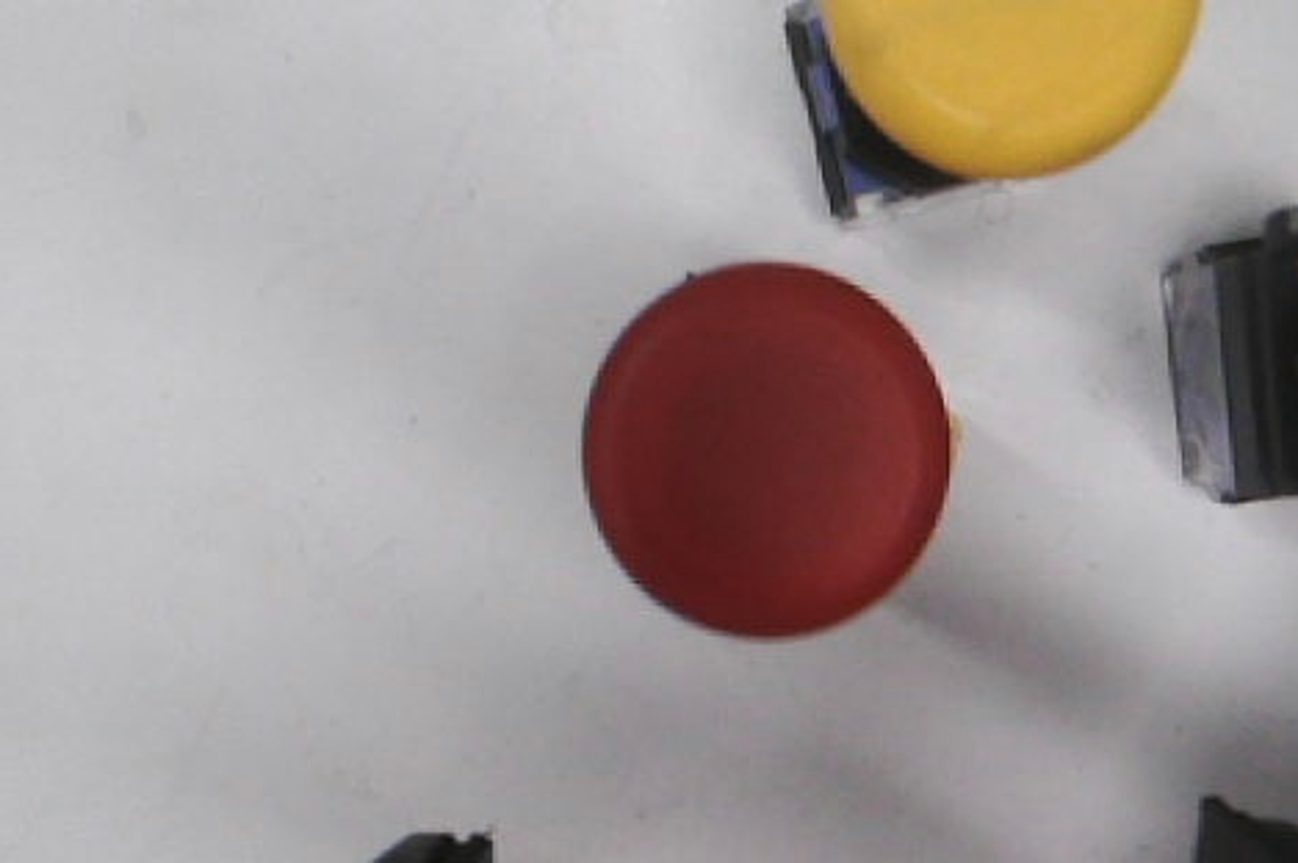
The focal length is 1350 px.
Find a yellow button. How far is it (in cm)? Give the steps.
Location: (994, 89)
Endpoints: (851, 88), (1166, 88)
Size in pixels = 1166 − 851 = 315 px
Actual size ≈ 3.2 cm
Depth = focal length × actual size / size in pixels = 1350 × 3.2 / 315 = 13.7 cm
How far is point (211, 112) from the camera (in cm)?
20.0
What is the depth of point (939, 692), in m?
0.221
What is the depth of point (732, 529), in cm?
14.1
